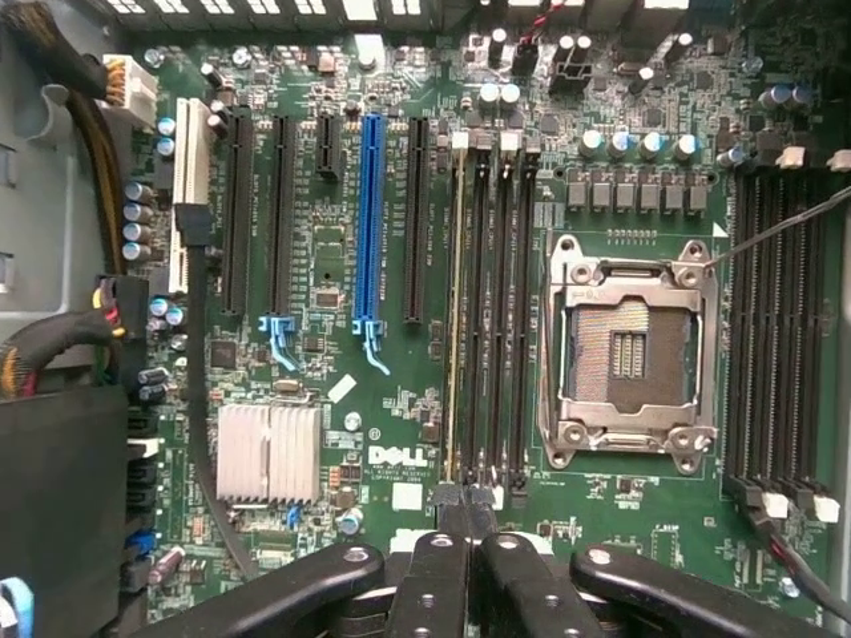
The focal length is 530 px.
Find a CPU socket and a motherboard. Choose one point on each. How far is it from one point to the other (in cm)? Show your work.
CPU socket: at (630, 331), depth ≈ 22.8 cm
Motherboard: at (471, 225), depth ≈ 23.3 cm
Gap across the image ≈ 8.4 cm
Depth gap = 23.3 - 22.8 = 0.5 cm
Distance = √(gap across the image² + depth gap²) = √(8.4² + 0.5²) = 8.4 cm
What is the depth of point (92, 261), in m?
0.232
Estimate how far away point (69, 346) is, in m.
0.182
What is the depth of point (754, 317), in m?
0.227
